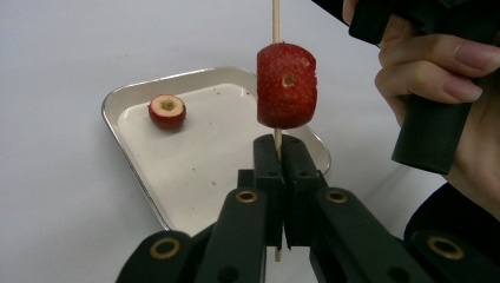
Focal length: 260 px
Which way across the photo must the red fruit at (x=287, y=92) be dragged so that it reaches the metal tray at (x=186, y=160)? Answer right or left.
Left.
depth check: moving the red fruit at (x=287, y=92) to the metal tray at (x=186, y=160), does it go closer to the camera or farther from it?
Farther.
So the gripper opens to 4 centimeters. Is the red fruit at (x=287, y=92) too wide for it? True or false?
False.
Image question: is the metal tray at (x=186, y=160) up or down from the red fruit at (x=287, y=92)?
Down.
